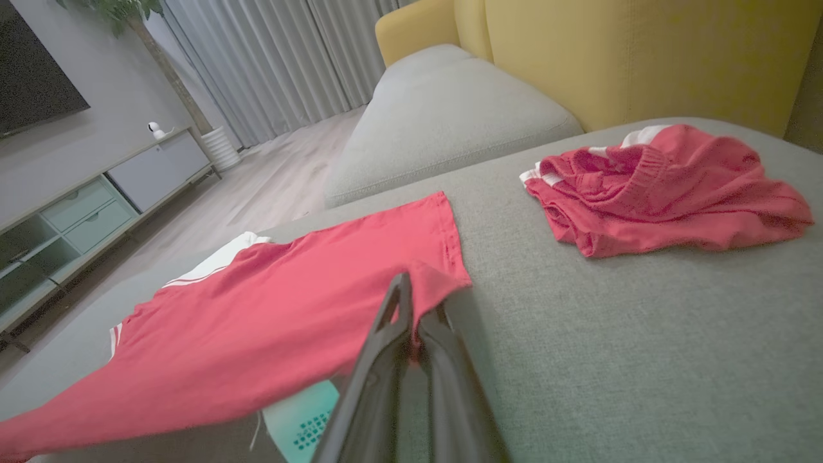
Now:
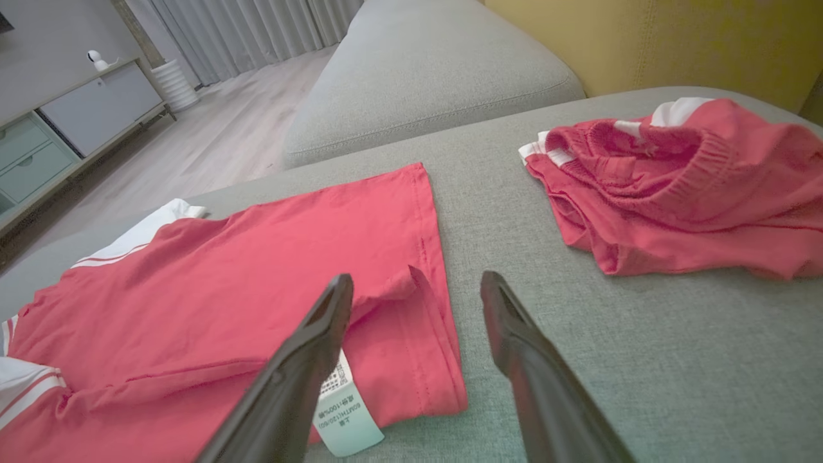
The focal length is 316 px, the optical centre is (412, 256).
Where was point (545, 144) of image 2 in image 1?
[539, 170]
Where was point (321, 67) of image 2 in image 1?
[352, 126]
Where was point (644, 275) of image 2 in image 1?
[617, 256]
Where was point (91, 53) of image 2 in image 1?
[151, 124]
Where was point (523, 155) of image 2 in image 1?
[523, 180]
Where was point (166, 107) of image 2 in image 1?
[212, 167]
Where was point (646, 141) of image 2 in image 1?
[614, 160]
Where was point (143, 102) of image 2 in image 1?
[193, 164]
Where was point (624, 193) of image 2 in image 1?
[597, 199]
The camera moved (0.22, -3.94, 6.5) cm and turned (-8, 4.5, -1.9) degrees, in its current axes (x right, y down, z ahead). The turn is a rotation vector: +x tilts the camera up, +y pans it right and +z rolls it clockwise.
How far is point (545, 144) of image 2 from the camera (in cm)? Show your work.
Same point in image 1: (539, 170)
Lens distortion: small
Without the rotation = (539, 170) rotated by (8, -4.5, 1.9) degrees = (520, 128)
Disparity in x = 520 - 545 = -25 px
Pixels from centre = 520 - 412 = 108 px
Depth = (focal length * move right - pixels from centre * move ahead) / disparity = (316 * 0.22 - 108 * 6.5) / (-25) = (69.52 - 702) / (-25) = -632.48 / (-25) = 25.3 cm
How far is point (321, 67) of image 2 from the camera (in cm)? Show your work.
Same point in image 1: (352, 126)
Lens distortion: small
Without the rotation = (352, 126) rotated by (8, -4.5, 1.9) degrees = (326, 65)
Disparity in x = 326 - 321 = 5 px, too small to triangulate
Depth by eye: about 252.4 cm
